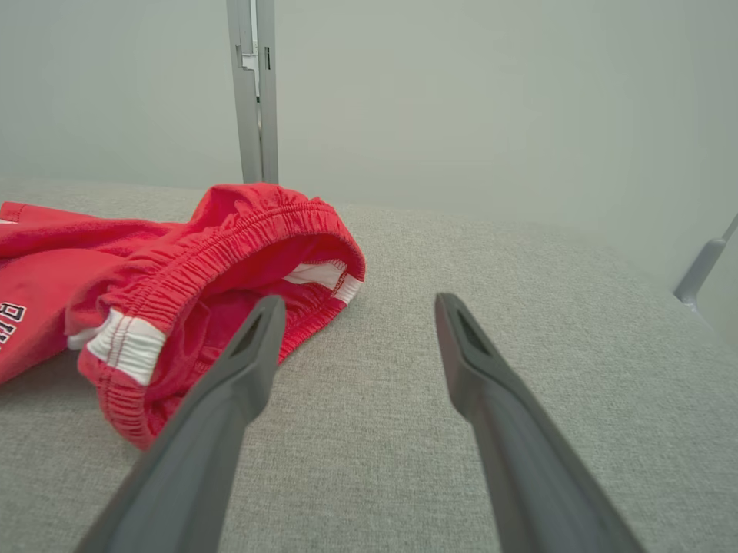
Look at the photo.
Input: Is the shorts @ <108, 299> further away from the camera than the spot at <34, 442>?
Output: No.
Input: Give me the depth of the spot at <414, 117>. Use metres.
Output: Close to 0.703 metres.
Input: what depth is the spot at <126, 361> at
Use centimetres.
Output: Roughly 14.3 centimetres.
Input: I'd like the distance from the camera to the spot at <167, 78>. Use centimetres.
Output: Roughly 65.2 centimetres from the viewpoint.
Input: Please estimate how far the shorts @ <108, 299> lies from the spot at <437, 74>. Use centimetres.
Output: My estimate is 67.0 centimetres.
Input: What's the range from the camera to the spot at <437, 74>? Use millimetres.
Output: 663 millimetres from the camera.
